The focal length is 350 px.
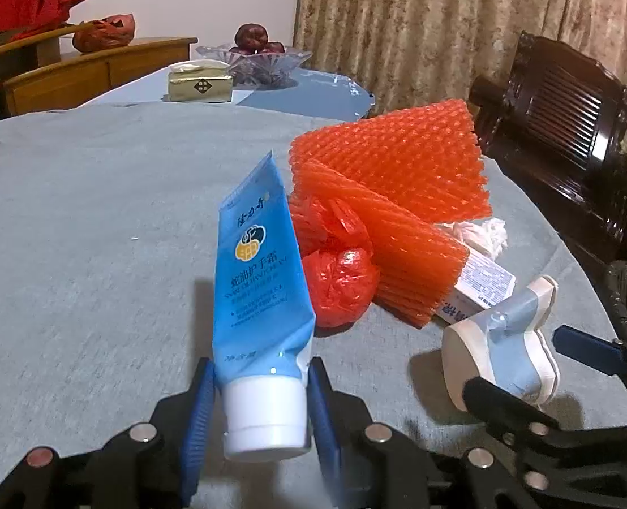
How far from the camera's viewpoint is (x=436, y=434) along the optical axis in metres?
0.17

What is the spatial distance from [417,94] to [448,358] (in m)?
2.25

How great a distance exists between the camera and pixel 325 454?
77 millimetres

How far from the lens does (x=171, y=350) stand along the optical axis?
0.18 meters

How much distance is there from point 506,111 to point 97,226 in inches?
58.20

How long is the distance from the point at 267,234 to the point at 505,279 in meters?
0.19

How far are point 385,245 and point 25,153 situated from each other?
0.51 meters

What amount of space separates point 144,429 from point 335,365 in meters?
0.14

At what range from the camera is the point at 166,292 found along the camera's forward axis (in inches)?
8.44

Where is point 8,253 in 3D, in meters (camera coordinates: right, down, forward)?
(-0.258, -0.008, 0.214)

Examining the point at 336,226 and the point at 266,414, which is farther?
the point at 336,226

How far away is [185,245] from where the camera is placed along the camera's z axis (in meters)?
0.26

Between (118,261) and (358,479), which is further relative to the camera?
(118,261)

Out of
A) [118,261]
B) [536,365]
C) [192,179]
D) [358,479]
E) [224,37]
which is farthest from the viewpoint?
[224,37]

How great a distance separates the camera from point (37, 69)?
76.0cm

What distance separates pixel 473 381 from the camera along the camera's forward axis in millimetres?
141

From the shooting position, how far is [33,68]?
0.79 meters

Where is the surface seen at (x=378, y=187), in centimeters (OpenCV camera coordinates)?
(4.6, -4.7, 23.9)

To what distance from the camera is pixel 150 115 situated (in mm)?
480

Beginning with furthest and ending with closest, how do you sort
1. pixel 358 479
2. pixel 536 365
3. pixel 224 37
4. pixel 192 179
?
pixel 224 37 → pixel 192 179 → pixel 536 365 → pixel 358 479

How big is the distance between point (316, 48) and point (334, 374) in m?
2.60

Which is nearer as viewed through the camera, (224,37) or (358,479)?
(358,479)

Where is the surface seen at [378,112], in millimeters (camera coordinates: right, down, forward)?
(468, -973, 2239)
